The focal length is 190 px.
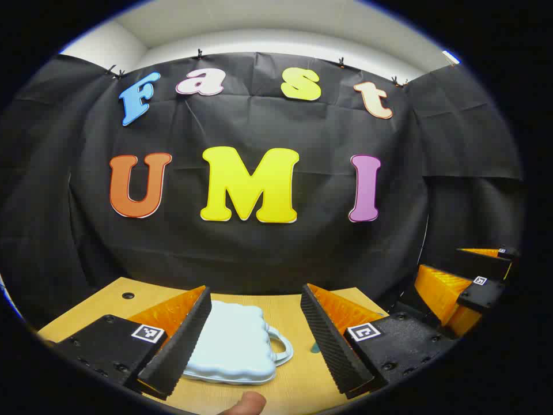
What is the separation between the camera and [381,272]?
68.3cm

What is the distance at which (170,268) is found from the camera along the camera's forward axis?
1.909ft

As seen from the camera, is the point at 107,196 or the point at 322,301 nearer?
the point at 322,301

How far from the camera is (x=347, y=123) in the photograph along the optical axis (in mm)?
679

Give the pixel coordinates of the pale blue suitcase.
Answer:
[233,345]

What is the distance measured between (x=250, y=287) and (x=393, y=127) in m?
1.065

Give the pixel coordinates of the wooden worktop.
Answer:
(307, 380)

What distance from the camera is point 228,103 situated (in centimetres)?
60.4

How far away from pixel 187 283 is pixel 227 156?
1.882ft

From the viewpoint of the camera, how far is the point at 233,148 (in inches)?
23.84

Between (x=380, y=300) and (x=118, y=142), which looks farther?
(x=380, y=300)

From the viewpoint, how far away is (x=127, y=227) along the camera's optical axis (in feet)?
1.793

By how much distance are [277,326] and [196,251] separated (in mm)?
407

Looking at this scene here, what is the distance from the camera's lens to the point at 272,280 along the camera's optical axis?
0.644 meters

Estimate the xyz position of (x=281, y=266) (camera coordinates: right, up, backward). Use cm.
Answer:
(2.3, -24.7, -64.2)

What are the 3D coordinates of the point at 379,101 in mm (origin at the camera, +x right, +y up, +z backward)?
(559, 630, -690)

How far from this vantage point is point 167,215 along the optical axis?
57.9 centimetres

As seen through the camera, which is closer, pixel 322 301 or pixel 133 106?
pixel 322 301

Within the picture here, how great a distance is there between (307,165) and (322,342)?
0.630 m
